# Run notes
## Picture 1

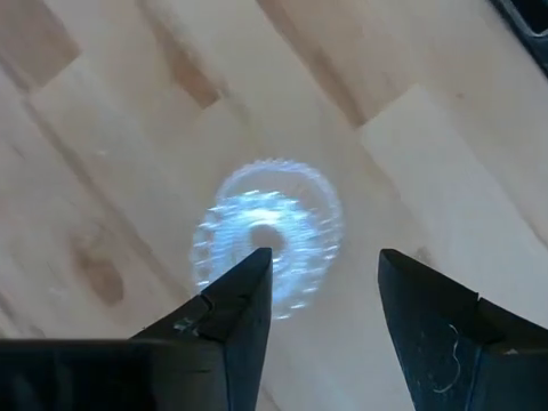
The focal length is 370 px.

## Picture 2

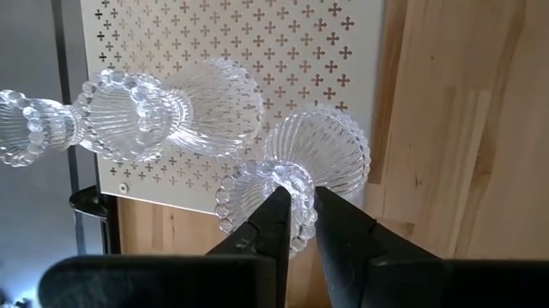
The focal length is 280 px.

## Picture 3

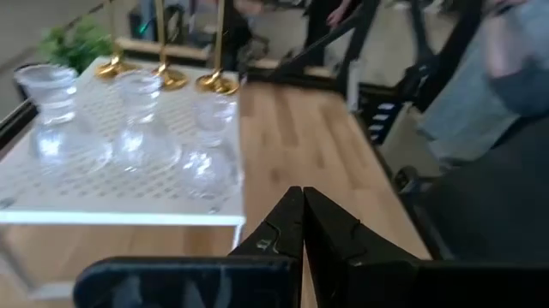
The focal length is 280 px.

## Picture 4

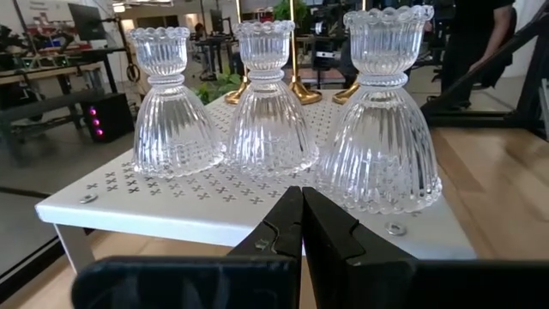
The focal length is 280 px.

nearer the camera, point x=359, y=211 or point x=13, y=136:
Point x=359, y=211.
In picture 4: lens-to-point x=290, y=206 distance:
3.4 in.
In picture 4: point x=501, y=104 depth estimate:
26.5 in.
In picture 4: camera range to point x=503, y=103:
26.5 in.
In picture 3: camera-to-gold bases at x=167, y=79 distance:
16.8 in.
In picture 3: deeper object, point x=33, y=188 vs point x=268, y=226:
Point x=33, y=188.
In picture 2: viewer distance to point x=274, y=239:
2.6 in.
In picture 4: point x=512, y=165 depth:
17.4 in.
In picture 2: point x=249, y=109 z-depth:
7.3 in.
